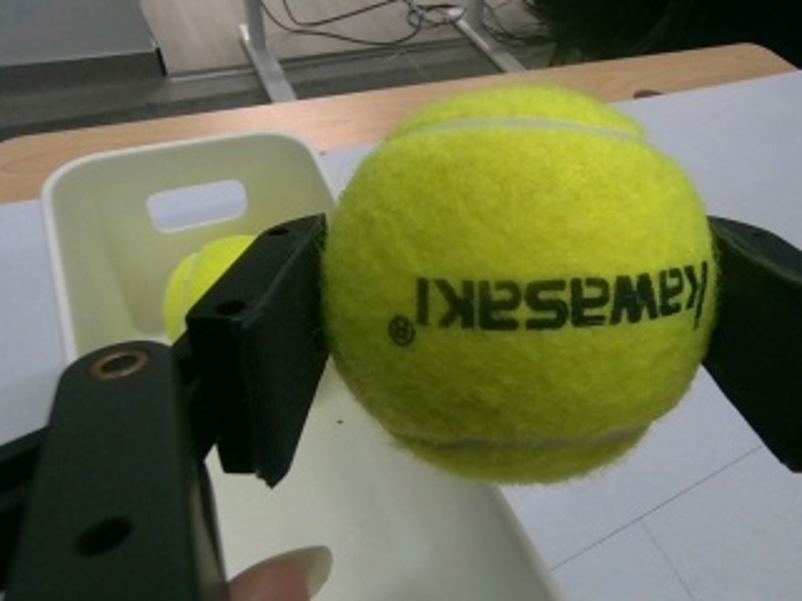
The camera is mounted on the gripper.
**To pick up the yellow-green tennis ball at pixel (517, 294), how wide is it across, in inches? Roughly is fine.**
About 2 in across.

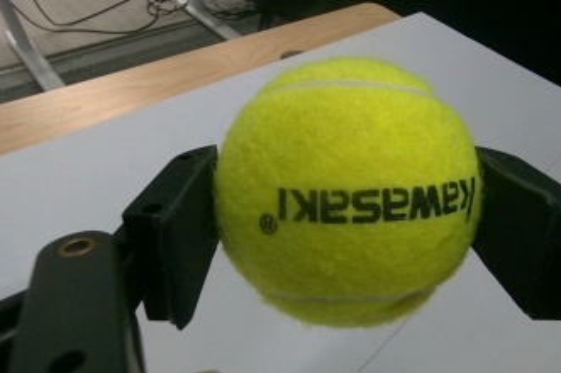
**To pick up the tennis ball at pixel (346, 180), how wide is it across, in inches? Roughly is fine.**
About 2 in across.

